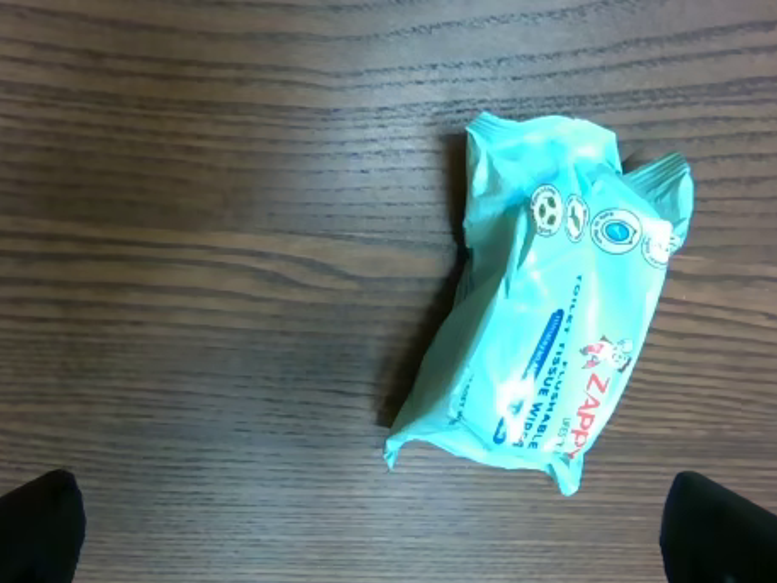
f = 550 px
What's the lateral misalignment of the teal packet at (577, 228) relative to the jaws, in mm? right by 63
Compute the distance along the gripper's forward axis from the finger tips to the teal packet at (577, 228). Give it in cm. 8.3
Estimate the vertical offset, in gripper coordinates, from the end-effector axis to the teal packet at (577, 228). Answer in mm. up by 23
